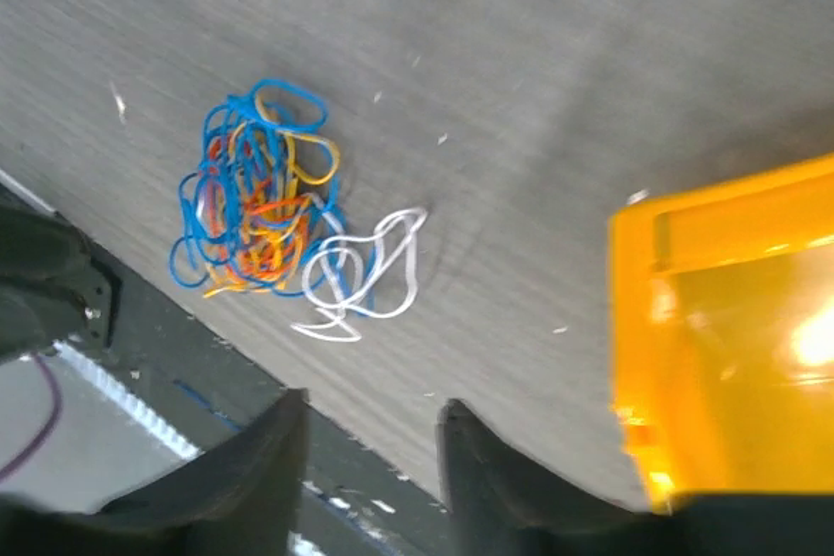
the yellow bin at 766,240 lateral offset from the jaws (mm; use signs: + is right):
+109
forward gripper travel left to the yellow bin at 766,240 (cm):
3.7
